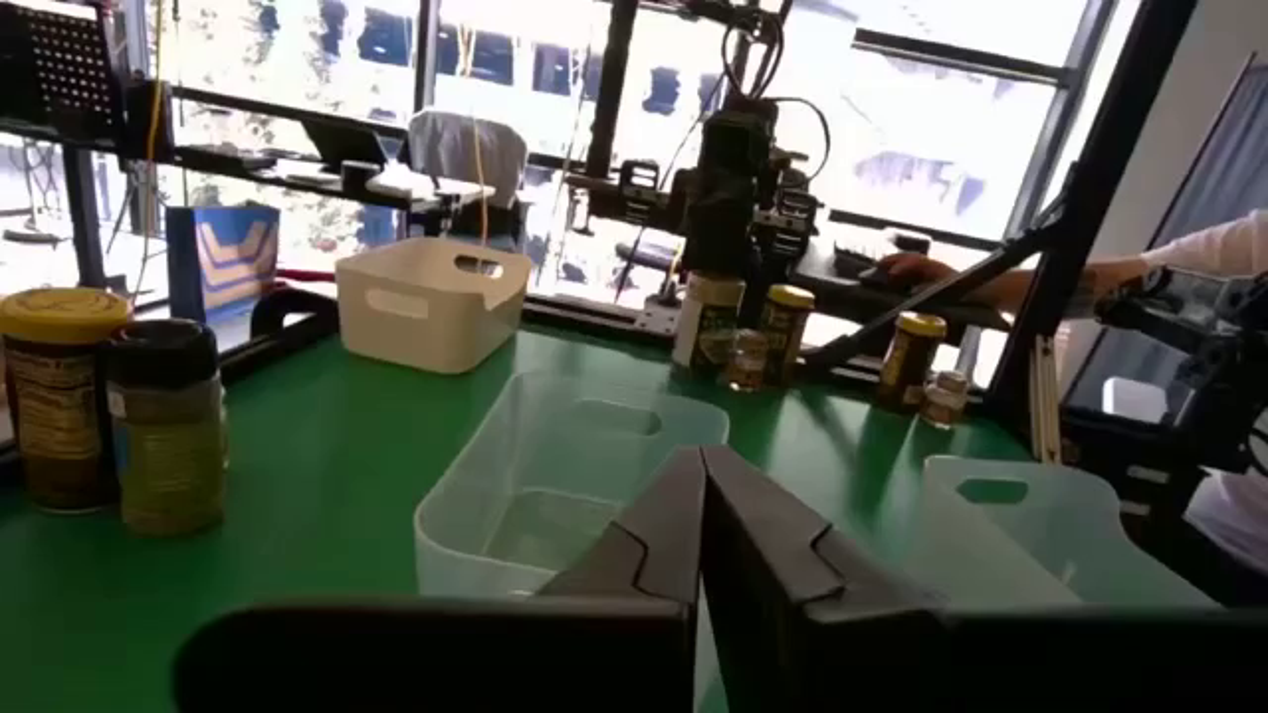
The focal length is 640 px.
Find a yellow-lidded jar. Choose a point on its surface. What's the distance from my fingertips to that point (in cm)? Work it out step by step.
Where the fingertips would meet: pixel (699, 475), depth ≈ 11.0 cm
Yellow-lidded jar: pixel (60, 319), depth ≈ 29.8 cm
Forward = object depth - fingertip depth = 29.8 - 11.0 = 18.8 cm
Right of the fingertips ≈ -28.2 cm
Down from the fingertips ≈ -3.9 cm
Distance = √(forward² + right² + down²) = √(18.8² + (-28.2)² + (-3.9)²) = 34.1 cm
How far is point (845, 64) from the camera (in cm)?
280.7
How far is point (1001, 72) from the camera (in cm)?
275.9
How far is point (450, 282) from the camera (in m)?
0.75
